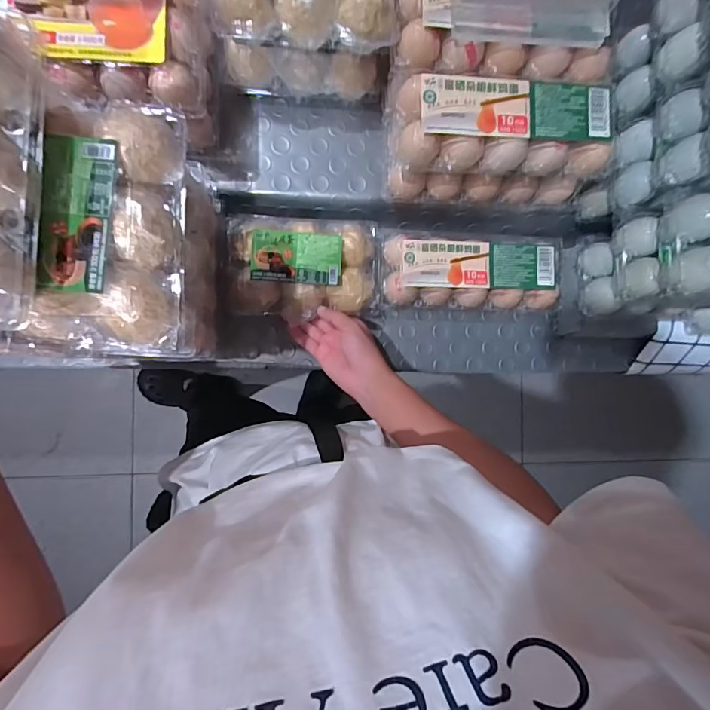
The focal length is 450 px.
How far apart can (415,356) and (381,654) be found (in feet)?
1.398

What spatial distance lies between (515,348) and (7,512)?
0.549 m

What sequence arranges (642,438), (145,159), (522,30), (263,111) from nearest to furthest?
(145,159) → (522,30) → (263,111) → (642,438)

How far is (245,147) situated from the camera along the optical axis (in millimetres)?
520

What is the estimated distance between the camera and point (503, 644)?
18.4 cm

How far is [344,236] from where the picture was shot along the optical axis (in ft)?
1.722

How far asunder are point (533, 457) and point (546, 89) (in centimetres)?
128.4

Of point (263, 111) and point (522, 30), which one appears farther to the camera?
point (263, 111)

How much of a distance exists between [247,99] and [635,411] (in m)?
1.378

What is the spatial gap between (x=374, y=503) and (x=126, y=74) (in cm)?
42.7

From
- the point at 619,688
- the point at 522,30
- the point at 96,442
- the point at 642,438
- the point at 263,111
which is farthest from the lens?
the point at 642,438

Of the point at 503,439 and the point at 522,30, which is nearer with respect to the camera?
the point at 522,30

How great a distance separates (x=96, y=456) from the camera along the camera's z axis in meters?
1.227

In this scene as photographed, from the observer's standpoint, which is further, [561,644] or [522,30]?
[522,30]

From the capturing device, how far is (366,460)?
33.7cm

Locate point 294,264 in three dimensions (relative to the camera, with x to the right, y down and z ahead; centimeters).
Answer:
(-6.8, -10.2, 50.5)

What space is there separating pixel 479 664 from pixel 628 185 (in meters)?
0.475

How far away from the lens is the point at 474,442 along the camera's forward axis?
43.2 centimetres

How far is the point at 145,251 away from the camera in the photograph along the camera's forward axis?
1.007 feet

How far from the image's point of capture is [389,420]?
1.549 ft

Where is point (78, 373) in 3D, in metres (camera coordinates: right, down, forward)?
(-0.732, 0.049, 1.187)

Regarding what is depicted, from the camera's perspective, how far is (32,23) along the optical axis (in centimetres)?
38.1

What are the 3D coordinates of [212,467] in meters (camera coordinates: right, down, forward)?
(-0.141, 0.112, 0.447)
